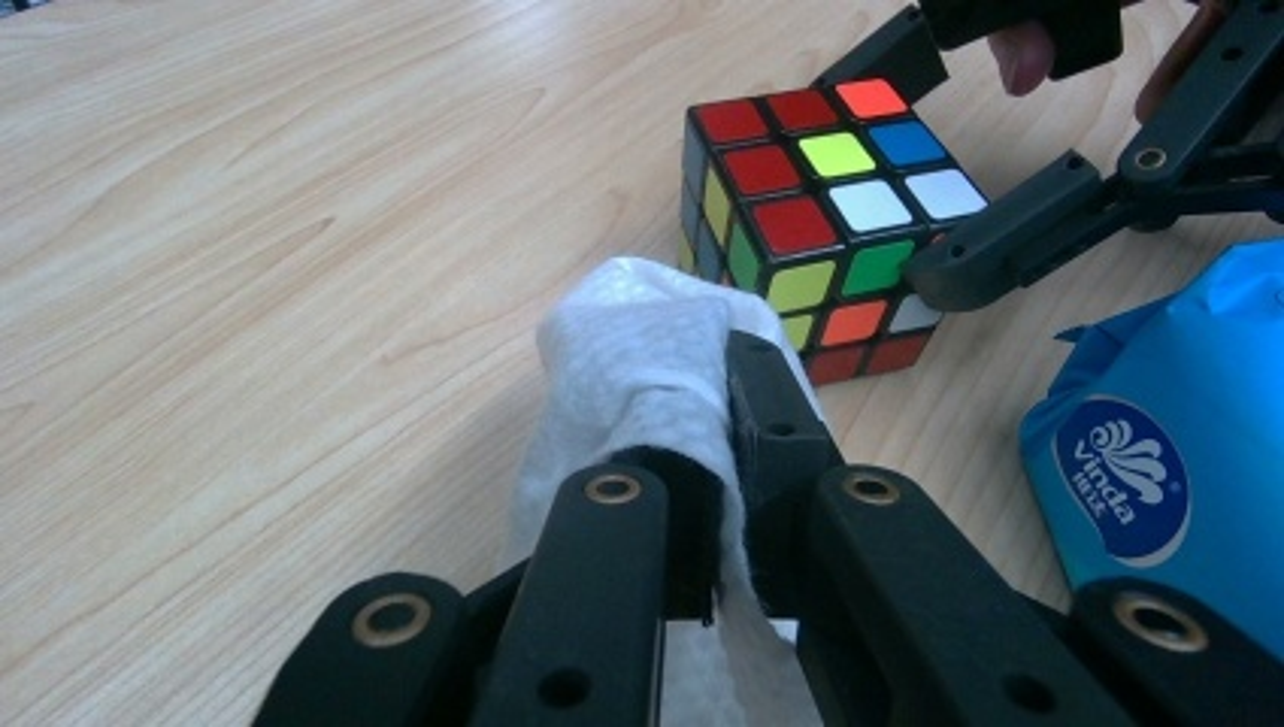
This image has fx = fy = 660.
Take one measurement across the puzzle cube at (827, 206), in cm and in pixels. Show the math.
Real size: about 7.5 cm
Edge pixels: (809, 88), (853, 375)
Apparent size = sqrt((853 - 809)^2 + (375 - 88)^2) = 290 px
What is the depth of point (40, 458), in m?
0.16
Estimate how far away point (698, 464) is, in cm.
7.9
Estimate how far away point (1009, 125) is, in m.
0.26
